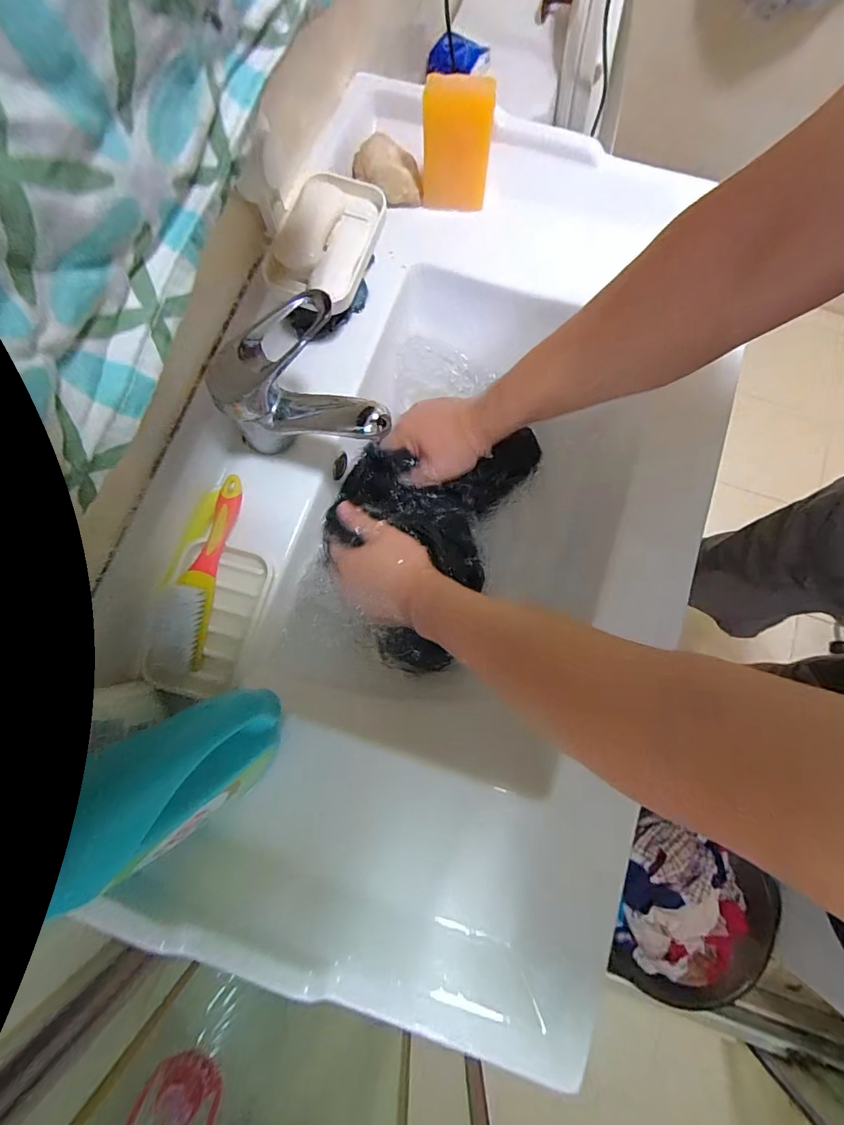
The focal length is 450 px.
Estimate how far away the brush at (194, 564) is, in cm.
39.0
